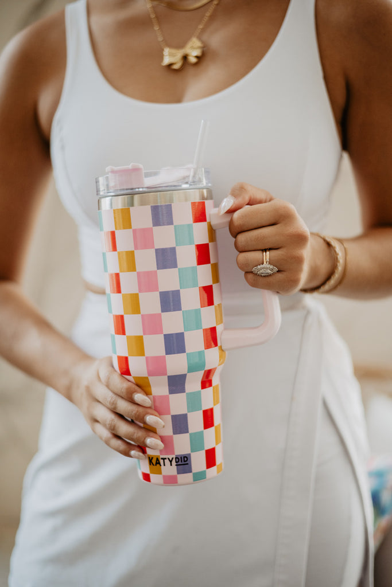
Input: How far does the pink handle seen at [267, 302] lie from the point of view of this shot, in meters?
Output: 0.611 meters
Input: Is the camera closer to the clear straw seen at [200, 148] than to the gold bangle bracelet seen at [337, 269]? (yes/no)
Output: yes
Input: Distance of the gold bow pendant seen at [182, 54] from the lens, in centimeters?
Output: 78.7 centimeters
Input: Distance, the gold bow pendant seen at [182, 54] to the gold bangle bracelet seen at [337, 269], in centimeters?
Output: 27.5 centimeters
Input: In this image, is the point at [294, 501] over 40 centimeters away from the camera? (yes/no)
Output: yes
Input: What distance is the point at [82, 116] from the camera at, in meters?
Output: 0.791 meters
